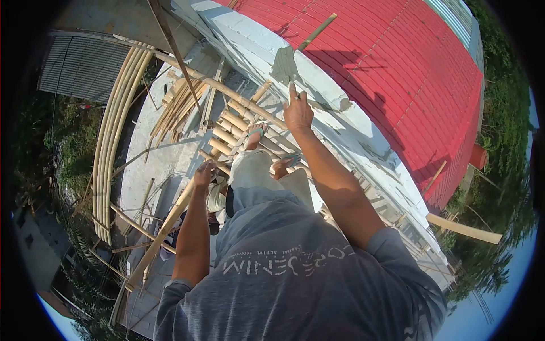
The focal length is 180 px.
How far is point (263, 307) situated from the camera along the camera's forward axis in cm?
15.3

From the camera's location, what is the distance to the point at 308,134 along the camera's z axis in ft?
1.531

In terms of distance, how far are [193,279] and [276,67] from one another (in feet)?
2.036

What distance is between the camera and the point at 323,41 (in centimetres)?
190.1

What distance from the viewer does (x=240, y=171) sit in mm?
706

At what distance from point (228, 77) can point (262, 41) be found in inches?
89.57

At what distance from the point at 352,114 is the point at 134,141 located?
11.749 ft

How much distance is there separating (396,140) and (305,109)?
2.528m

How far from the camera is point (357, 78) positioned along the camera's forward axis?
6.585ft

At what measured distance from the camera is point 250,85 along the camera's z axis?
7.878 ft

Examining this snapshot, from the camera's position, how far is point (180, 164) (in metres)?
2.808

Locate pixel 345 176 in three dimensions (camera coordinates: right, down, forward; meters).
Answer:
(0.153, 0.007, 0.368)

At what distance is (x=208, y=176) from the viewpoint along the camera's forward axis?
59.1cm

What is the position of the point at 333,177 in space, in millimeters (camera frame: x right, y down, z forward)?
(126, 11, 377)

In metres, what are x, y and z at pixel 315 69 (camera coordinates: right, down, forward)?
(0.137, -0.368, 0.536)

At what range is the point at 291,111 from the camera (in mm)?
479

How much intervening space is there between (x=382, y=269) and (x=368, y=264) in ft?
0.074
